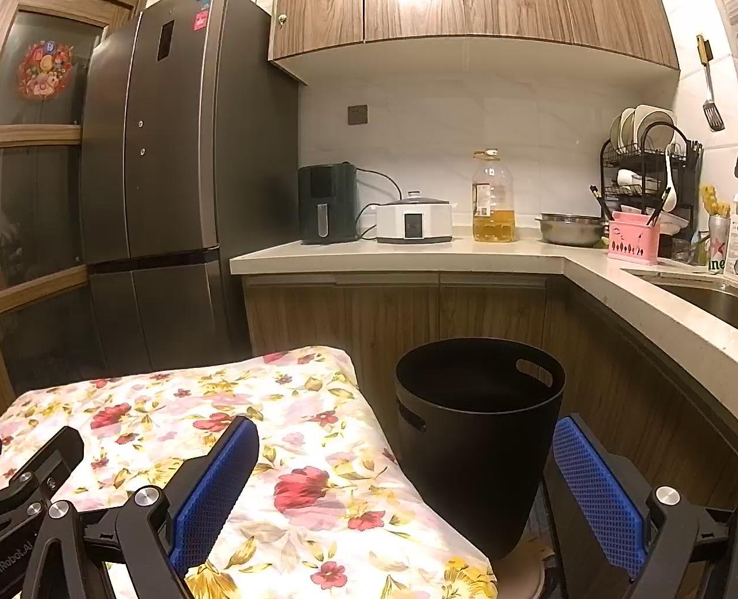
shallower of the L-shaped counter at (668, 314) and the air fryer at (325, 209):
L-shaped counter
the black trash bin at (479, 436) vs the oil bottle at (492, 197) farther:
oil bottle
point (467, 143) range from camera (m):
1.348
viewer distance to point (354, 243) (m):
1.265
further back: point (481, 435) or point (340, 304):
point (340, 304)
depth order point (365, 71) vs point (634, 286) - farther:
point (365, 71)
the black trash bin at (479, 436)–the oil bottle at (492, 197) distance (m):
1.016
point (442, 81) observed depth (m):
1.300
